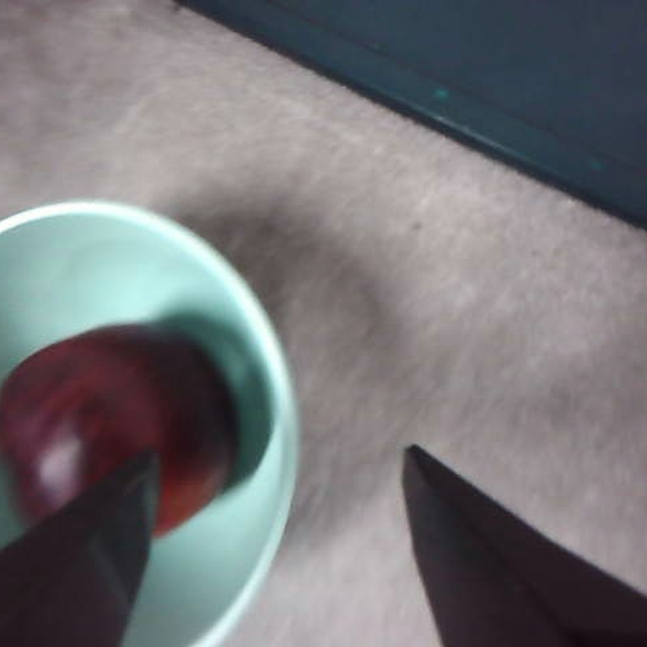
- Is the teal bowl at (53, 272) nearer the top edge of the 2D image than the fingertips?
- yes
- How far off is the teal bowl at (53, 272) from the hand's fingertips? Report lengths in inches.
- 3.5 in
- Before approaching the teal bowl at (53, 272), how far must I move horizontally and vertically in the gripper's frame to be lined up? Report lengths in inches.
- 2.5 in to the left, then 0.9 in up
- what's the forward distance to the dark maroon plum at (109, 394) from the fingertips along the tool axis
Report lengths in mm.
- 29 mm
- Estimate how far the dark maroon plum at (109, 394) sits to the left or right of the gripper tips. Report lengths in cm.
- 4.2 cm to the left
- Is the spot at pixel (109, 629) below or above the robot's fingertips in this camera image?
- below
